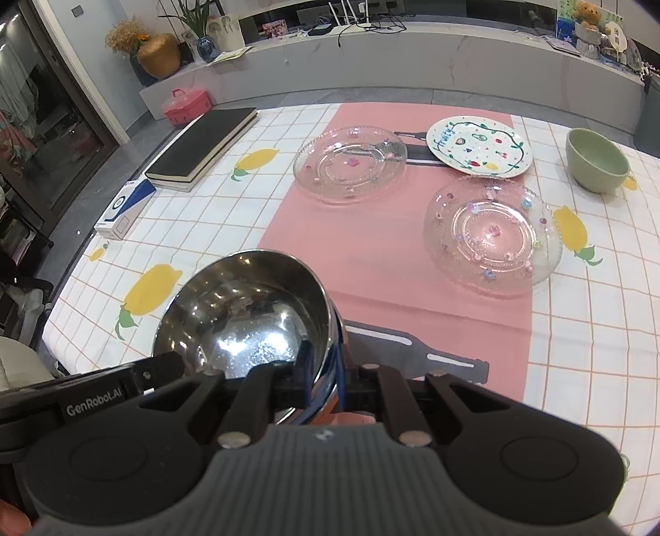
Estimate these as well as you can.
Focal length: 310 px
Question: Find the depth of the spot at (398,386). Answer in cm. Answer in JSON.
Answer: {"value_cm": 8.2}

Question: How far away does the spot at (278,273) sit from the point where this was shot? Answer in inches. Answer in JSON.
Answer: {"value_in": 7.7}

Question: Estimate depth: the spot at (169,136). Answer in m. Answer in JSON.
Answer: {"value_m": 1.709}

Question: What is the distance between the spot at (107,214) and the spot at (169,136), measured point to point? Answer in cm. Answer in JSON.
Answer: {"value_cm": 162.5}

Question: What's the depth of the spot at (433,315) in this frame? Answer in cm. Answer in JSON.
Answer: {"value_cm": 26.4}

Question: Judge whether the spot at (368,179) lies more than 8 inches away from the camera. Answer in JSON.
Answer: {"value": true}

